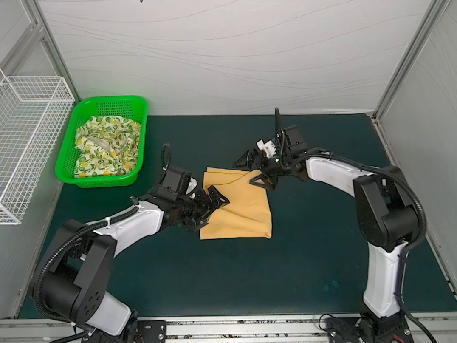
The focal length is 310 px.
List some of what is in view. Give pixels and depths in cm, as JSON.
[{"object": "floral patterned skirt", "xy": [105, 145], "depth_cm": 108.7}, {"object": "green plastic basket", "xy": [136, 109], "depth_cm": 119.1}]
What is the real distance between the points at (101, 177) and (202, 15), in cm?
61.2
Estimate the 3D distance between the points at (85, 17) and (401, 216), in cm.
98.1
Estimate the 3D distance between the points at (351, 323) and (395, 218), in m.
0.381
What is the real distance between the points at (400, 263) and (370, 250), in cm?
5.5
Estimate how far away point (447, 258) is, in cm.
93.0
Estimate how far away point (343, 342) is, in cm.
74.5
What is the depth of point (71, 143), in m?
1.049
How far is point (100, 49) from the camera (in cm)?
102.7
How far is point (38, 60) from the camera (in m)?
0.994
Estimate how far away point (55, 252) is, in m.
0.444
